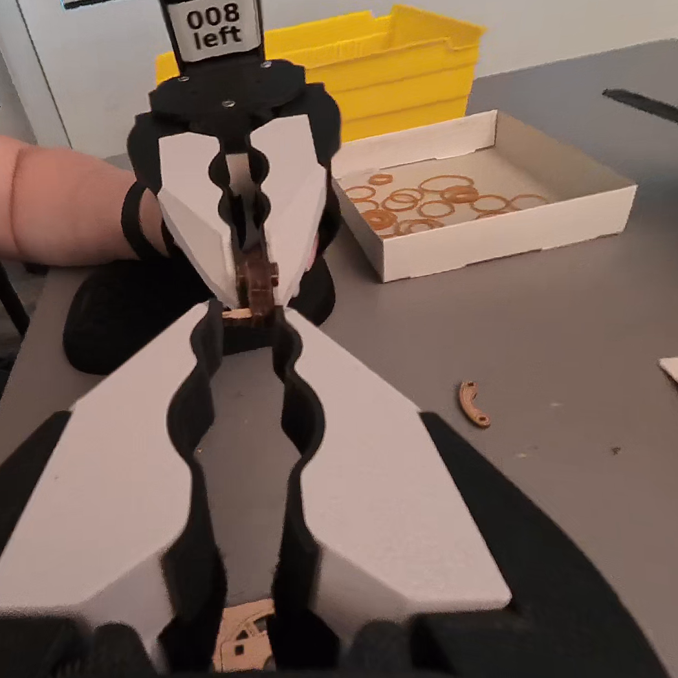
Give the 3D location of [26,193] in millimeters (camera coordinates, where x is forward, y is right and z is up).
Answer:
(377, -249, 114)

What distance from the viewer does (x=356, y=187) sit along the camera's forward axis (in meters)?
0.485

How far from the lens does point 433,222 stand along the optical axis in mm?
420

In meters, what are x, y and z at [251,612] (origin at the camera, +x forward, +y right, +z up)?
(0.192, -0.035, -0.104)

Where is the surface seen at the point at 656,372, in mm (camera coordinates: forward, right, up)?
(289, 152, -18)

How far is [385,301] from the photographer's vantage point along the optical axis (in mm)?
349

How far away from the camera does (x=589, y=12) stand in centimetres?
294.4

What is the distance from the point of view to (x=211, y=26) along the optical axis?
0.236 metres

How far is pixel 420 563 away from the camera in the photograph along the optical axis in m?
0.070

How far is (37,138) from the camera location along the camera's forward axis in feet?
7.843

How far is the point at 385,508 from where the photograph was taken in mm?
77

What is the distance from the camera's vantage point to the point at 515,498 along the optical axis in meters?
0.082
